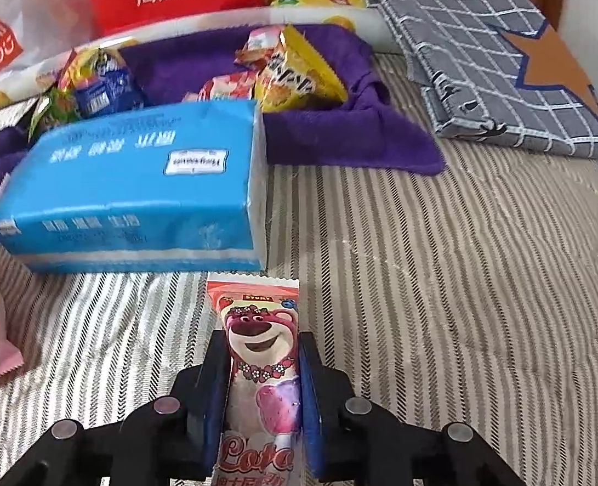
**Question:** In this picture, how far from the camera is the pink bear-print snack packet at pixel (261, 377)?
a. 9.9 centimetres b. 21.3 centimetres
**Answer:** a. 9.9 centimetres

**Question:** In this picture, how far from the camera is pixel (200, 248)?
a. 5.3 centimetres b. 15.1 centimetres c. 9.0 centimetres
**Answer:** b. 15.1 centimetres

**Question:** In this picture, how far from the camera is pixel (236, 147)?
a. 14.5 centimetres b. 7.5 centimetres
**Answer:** a. 14.5 centimetres

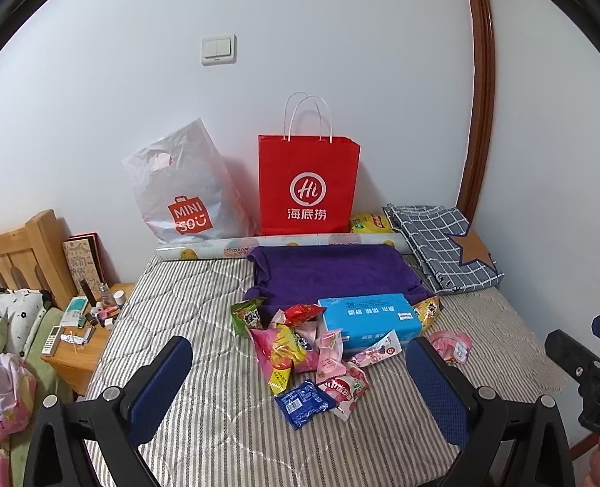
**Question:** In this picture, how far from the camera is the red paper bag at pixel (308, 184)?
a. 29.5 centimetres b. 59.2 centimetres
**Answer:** b. 59.2 centimetres

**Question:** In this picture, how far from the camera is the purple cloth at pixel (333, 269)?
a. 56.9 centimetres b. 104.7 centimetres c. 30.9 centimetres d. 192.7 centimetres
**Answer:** a. 56.9 centimetres

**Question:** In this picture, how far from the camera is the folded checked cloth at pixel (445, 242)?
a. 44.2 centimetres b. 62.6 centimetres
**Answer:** b. 62.6 centimetres

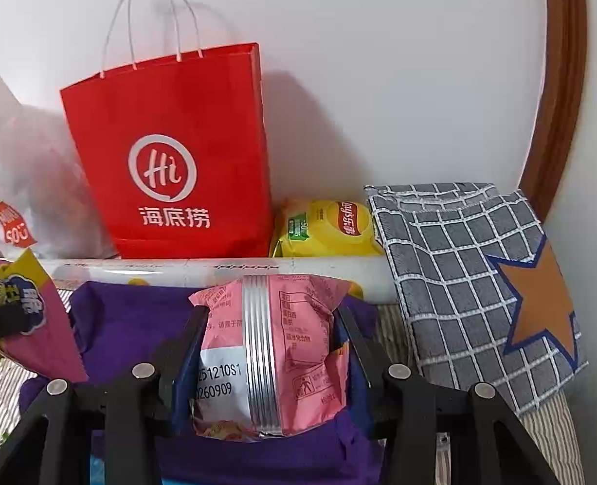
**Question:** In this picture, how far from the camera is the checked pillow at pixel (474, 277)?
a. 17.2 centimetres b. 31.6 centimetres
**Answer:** b. 31.6 centimetres

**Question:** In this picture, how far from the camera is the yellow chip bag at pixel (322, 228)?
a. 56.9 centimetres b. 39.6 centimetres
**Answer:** b. 39.6 centimetres

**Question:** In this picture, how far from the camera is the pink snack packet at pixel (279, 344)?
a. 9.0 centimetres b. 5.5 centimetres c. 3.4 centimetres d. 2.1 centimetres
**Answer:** a. 9.0 centimetres

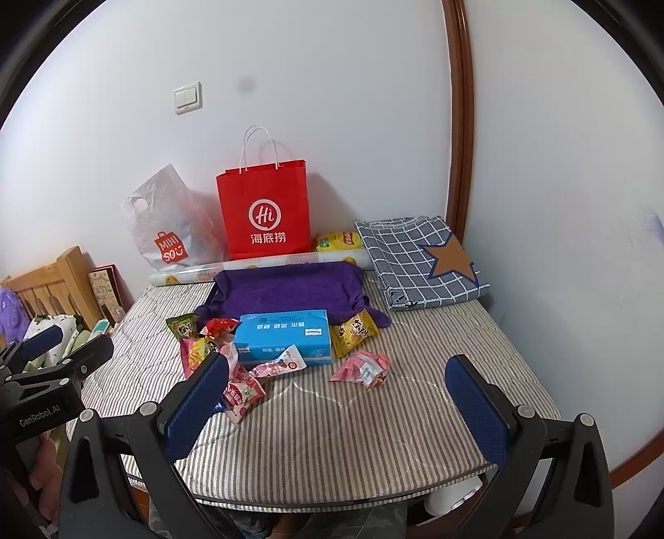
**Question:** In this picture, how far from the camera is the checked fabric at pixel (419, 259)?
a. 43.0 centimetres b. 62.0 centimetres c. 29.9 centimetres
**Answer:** b. 62.0 centimetres

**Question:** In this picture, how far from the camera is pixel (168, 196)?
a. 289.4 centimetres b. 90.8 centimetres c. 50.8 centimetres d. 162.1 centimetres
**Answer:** c. 50.8 centimetres

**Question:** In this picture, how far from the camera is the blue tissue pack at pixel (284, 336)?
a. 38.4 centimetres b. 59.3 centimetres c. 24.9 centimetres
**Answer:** a. 38.4 centimetres

